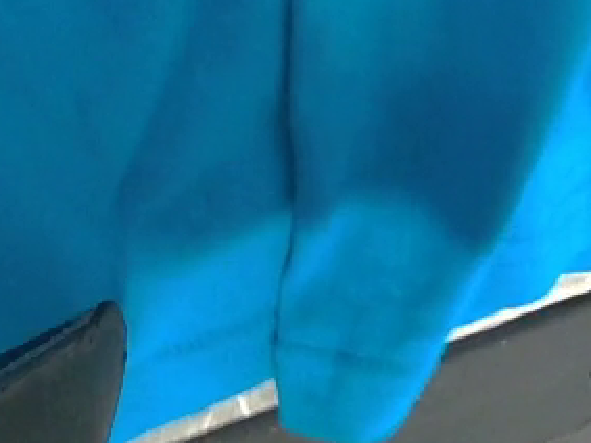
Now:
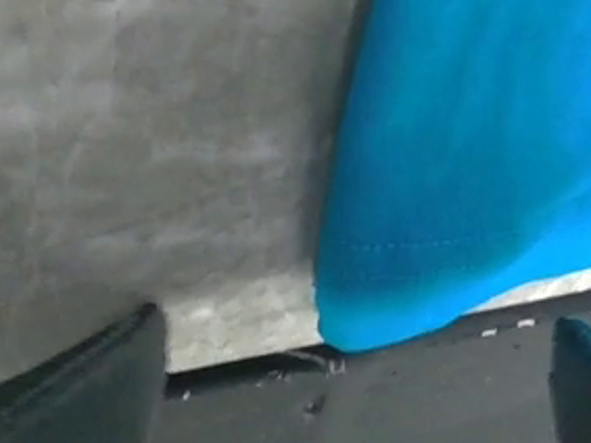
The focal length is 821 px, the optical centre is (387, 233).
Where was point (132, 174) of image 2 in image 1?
out of view
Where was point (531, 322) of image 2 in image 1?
out of view
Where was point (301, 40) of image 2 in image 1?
out of view
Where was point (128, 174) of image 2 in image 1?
out of view
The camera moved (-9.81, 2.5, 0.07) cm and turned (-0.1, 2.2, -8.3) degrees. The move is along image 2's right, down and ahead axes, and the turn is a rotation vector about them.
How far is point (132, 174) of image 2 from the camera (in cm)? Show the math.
Same point in image 1: out of view, so can't triangulate
Estimated depth ≈ 12.5 cm
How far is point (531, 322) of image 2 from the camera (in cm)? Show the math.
Same point in image 1: out of view, so can't triangulate
Estimated depth ≈ 20.4 cm
